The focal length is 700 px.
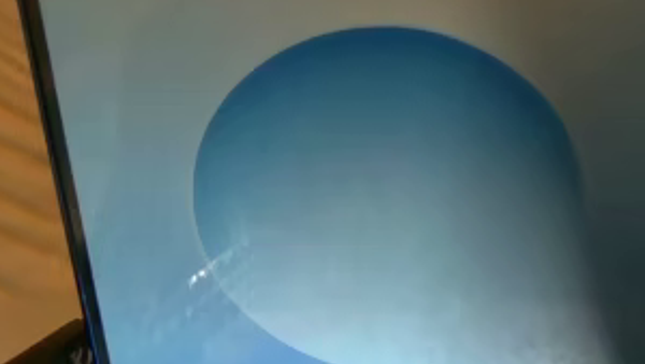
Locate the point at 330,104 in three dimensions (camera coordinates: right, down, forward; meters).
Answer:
(0.001, -0.008, 0.073)

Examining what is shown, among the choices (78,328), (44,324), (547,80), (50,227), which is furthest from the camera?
(44,324)

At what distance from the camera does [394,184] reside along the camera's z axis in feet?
0.249

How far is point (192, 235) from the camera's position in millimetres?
82

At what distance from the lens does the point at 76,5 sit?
2.81 inches

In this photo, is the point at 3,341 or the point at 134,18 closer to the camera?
the point at 134,18

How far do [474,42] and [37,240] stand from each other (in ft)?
0.914

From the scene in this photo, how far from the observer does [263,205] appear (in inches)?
3.12

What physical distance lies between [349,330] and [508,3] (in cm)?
4.3

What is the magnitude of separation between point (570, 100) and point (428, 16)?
0.056ft

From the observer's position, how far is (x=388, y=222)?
0.078 m

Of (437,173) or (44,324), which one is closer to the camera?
(437,173)

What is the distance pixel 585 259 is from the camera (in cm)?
7.7

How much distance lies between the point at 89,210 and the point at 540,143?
0.051 metres

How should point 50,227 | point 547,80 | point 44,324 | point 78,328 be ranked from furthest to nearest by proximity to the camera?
point 44,324 > point 50,227 > point 78,328 > point 547,80

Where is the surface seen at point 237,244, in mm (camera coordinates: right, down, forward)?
(-9, 7, 82)

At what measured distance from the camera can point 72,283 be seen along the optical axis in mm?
345

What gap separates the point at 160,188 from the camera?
80 millimetres

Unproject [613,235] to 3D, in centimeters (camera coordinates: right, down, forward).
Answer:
(3.2, 0.6, 7.5)

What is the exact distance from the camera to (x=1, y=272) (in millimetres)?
300

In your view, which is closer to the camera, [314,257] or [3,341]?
[314,257]
